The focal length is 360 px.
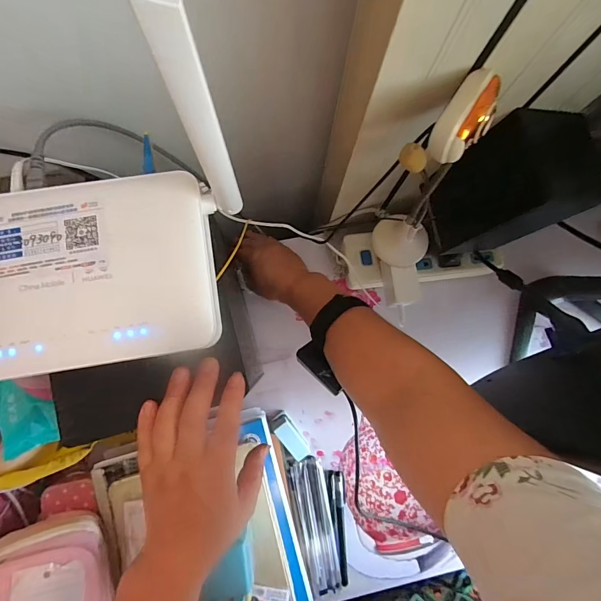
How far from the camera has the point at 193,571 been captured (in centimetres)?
25.1

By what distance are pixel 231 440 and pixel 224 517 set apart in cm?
5.5

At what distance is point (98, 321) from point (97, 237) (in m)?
0.062

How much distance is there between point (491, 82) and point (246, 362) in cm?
40.8

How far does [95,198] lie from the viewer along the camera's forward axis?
10.36 inches

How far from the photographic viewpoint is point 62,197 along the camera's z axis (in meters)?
0.262

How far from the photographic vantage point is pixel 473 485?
21.0 centimetres

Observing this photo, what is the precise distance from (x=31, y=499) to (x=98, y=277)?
1.193ft

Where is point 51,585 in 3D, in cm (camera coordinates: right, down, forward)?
(-23.3, 26.6, 33.5)

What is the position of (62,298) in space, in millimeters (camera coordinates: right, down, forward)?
(-166, -2, 250)

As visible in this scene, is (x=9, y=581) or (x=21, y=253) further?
(x=9, y=581)

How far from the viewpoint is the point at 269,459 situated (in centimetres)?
43.9

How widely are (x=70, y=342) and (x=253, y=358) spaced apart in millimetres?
283

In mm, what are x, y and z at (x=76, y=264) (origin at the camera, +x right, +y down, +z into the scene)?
(-160, -26, 255)

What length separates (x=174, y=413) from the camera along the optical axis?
0.878ft

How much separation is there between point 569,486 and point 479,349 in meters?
0.402

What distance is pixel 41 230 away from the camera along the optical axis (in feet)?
0.847

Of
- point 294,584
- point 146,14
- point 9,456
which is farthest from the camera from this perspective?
point 294,584

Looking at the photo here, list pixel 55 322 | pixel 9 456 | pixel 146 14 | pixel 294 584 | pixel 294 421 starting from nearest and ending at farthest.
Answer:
pixel 146 14, pixel 55 322, pixel 9 456, pixel 294 584, pixel 294 421

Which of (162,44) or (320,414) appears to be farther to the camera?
(320,414)

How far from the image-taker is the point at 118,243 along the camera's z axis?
0.260 metres

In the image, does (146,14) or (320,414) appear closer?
(146,14)

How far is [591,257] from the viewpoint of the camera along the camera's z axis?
0.452 meters
